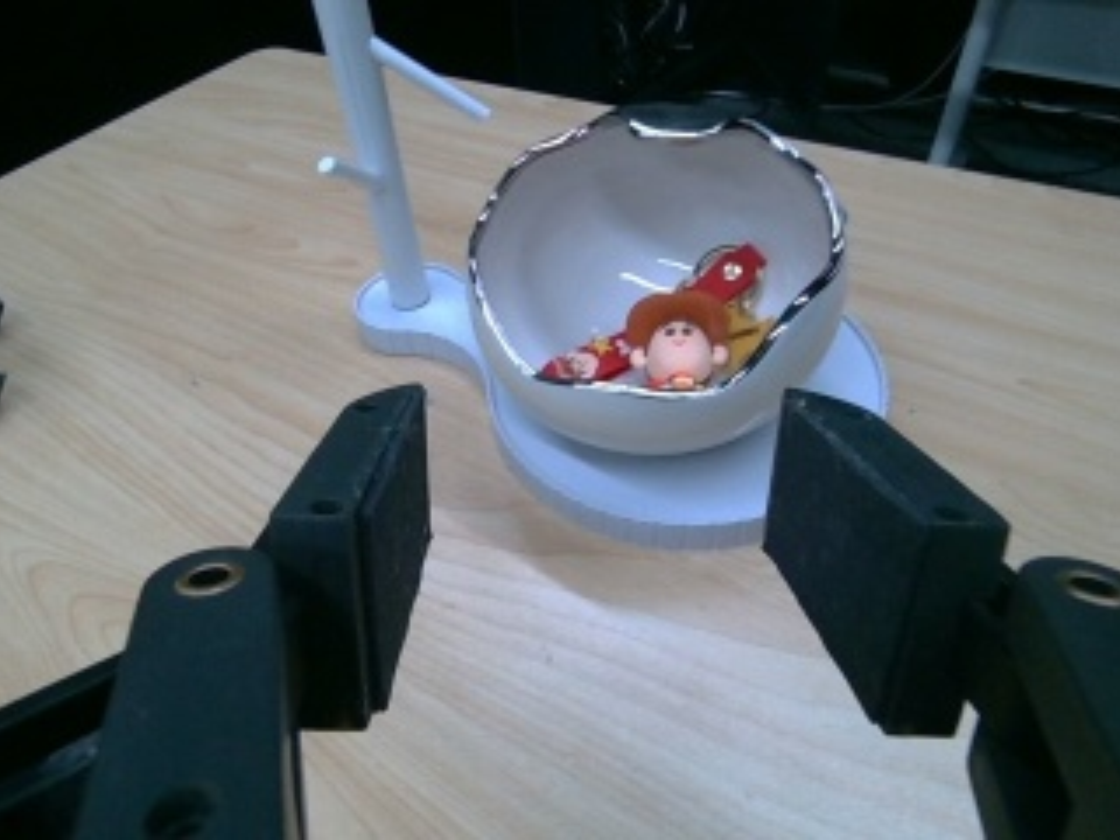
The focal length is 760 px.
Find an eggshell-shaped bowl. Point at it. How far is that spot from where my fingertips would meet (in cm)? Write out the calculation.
Where the fingertips would meet: pixel (597, 478), depth ≈ 11.2 cm
Eggshell-shaped bowl: pixel (628, 194), depth ≈ 32.7 cm
Ahead = object depth − fingertip depth = 32.7 − 11.2 = 21.5 cm
Right of the fingertips ≈ 3.1 cm
Down from the fingertips ≈ -10.6 cm
Straight-line distance = √(ahead² + right² + down²) = √(21.5² + 3.1² + (-10.6)²) = 24.2 cm
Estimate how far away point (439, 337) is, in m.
0.362
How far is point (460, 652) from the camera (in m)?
0.263
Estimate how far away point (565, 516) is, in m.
0.297
